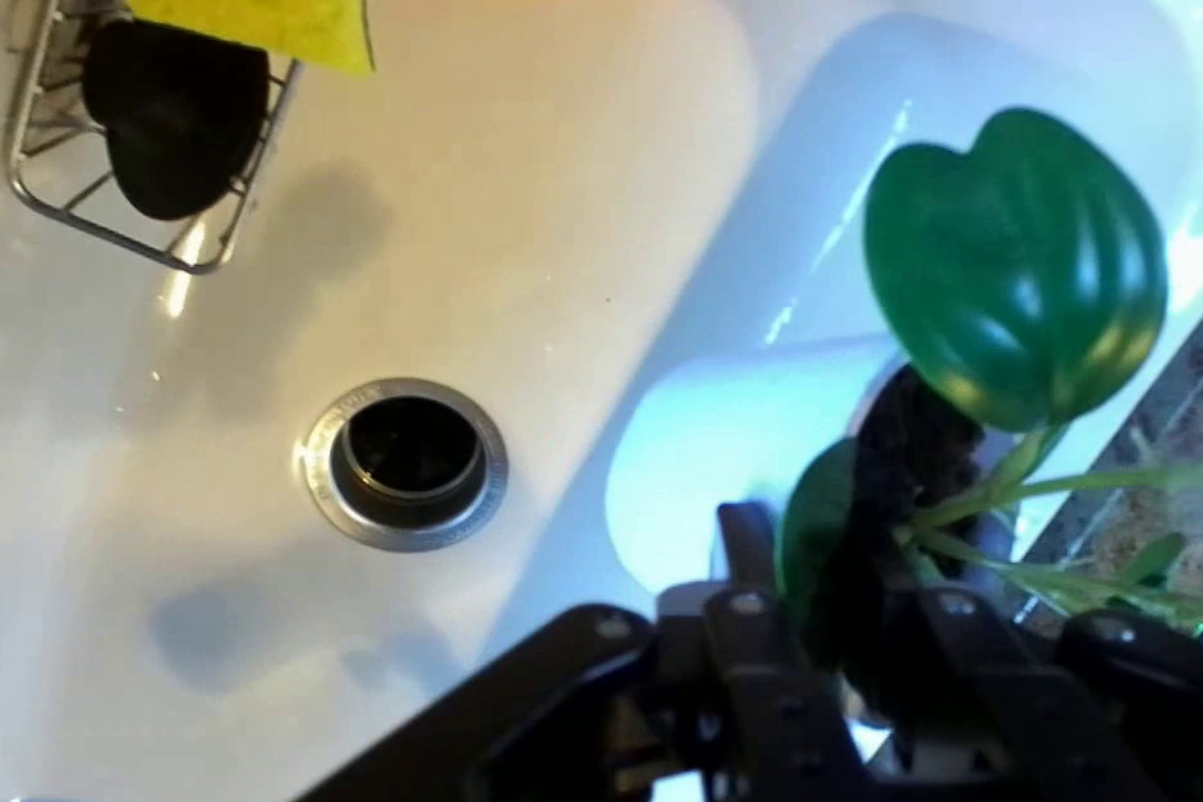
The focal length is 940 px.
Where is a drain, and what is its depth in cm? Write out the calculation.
Pixel: (402, 452)
Edges: (303, 464), (505, 464)
Span in pixels = 505 - 303 = 202 px
Real span ≈ 11.4 cm
Depth = focal length × real span / span in pixels = 940 × 11.4 / 202 = 53.0 cm
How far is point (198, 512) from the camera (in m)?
0.532
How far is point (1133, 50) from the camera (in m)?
0.330
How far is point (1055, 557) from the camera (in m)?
0.375
